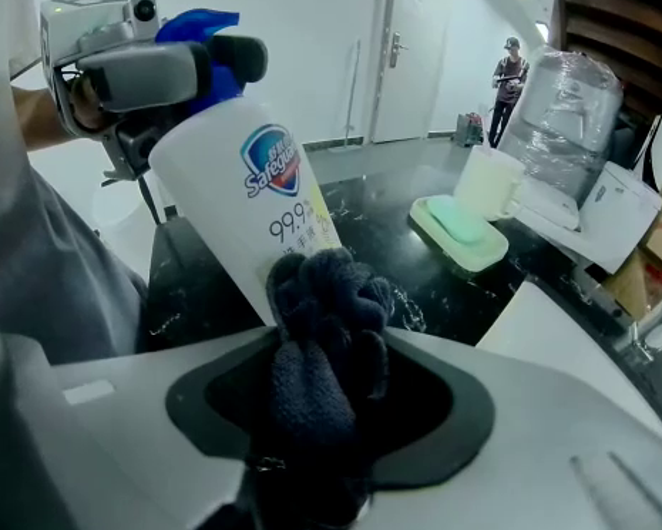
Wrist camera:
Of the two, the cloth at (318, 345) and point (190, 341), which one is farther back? Between the cloth at (318, 345) and point (190, 341), the one lying at greater depth is point (190, 341).
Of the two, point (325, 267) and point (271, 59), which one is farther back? Between point (325, 267) and point (271, 59), the one lying at greater depth is point (271, 59).
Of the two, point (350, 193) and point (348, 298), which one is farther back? Between point (350, 193) and point (348, 298), the one lying at greater depth is point (350, 193).
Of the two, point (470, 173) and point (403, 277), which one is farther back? Between point (470, 173) and point (403, 277), the one lying at greater depth is point (470, 173).
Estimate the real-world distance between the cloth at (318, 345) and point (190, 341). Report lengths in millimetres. distance from the cloth at (318, 345) to point (190, 341) is roughly 124 millimeters
